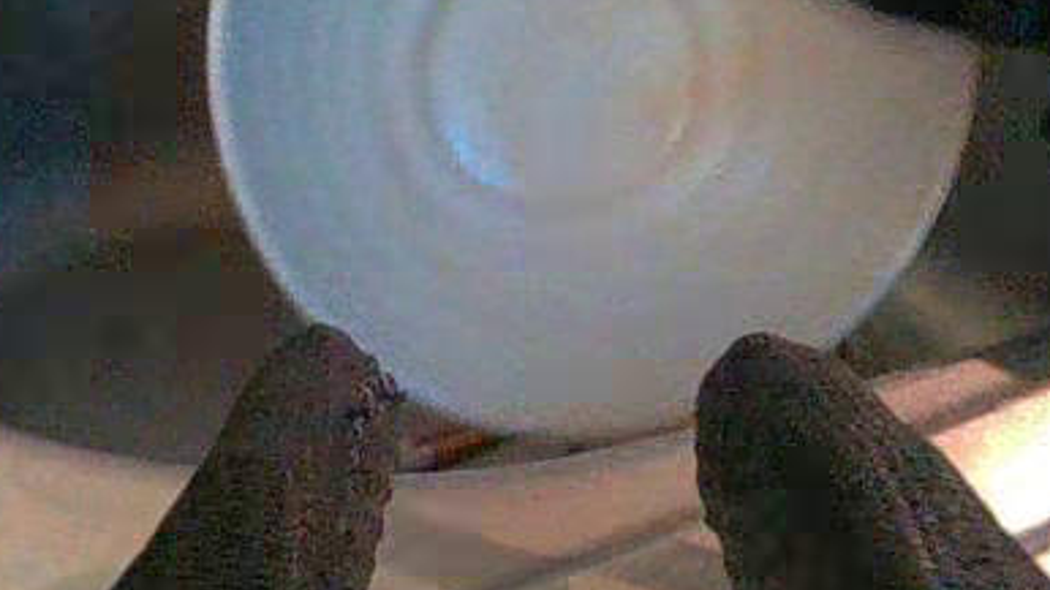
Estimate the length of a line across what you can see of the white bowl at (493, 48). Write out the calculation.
Real size ≈ 15.9 cm
Edge pixels: (210, 48), (969, 48)
Size in pixels = 969 - 210 = 759 px
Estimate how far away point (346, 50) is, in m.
0.245
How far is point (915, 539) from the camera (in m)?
0.068
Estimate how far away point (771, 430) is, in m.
0.085
